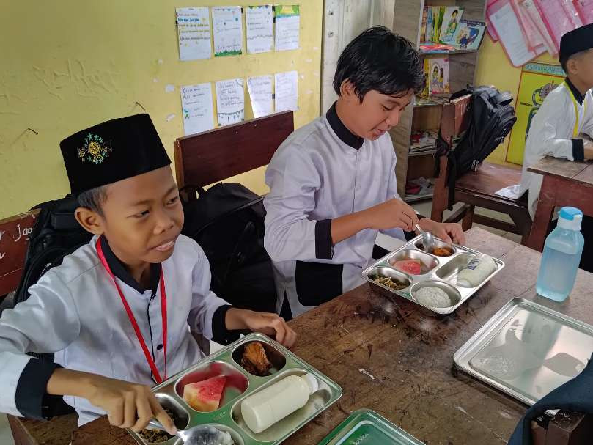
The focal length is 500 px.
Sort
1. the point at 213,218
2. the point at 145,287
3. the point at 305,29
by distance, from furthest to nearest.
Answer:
the point at 305,29
the point at 213,218
the point at 145,287

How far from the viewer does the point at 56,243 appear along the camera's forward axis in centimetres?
136

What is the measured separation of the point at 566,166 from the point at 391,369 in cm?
186

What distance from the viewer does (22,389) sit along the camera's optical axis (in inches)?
36.1

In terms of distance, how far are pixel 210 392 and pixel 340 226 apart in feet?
2.17

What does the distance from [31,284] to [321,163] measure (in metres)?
0.91

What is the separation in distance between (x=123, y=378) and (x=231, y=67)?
2.41 meters

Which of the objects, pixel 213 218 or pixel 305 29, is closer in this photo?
pixel 213 218

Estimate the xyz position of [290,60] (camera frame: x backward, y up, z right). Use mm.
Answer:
(-3574, 1161, -39)

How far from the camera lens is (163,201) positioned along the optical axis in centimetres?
116

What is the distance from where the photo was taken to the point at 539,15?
377cm

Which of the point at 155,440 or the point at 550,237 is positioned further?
the point at 550,237

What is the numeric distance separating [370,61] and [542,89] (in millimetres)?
3078

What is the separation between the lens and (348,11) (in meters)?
3.76

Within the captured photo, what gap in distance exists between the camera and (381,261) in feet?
4.99

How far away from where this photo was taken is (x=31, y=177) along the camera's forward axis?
8.56 feet

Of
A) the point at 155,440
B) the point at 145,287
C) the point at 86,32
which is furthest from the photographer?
the point at 86,32

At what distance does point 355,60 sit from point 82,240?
95cm

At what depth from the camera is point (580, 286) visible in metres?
1.41

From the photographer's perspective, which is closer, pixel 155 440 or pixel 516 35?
pixel 155 440

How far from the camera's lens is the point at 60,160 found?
2.68 meters

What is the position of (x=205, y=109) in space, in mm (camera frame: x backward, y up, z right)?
(-3234, 725, -581)

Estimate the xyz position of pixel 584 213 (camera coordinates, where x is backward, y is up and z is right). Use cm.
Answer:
(-233, 4, 139)
